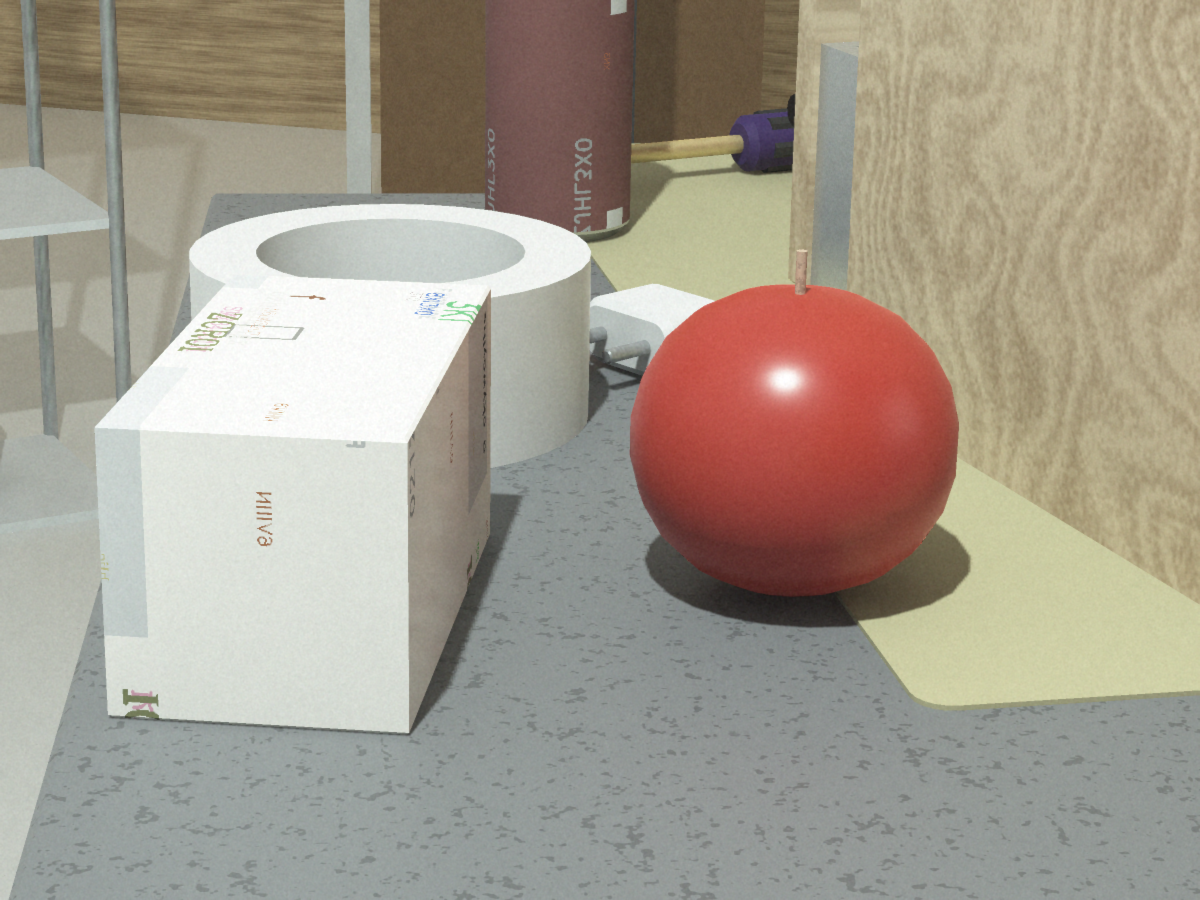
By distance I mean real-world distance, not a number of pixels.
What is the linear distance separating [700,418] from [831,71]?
249 mm

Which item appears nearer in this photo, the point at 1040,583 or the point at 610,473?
the point at 1040,583

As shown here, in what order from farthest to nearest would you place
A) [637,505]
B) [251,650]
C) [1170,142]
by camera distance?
[637,505] → [1170,142] → [251,650]

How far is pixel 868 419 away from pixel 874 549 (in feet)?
0.104

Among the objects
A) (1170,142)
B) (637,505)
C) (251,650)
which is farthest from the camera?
(637,505)

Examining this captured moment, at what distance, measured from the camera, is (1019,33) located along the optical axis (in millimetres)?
669

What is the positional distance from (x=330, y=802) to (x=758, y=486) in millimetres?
127

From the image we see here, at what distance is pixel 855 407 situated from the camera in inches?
23.04

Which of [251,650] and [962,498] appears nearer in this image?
[251,650]

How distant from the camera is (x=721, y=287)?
0.888 m

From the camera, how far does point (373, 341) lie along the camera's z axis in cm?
59.2

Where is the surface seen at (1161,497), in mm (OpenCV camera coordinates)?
(136, 11, 633)

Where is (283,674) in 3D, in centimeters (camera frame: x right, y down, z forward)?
(-6.6, 4.7, 54.7)

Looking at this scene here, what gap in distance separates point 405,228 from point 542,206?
0.530 feet

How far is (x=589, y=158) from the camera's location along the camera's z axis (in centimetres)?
93.0

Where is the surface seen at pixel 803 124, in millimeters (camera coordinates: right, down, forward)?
(64, -103, 826)

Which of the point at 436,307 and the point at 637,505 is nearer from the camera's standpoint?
the point at 436,307

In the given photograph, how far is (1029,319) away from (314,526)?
0.229 metres

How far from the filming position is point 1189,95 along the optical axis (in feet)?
1.983

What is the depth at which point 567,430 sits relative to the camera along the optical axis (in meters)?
0.732

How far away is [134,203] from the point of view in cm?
396.7

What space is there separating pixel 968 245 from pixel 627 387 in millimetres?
125

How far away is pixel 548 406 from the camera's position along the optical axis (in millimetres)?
720
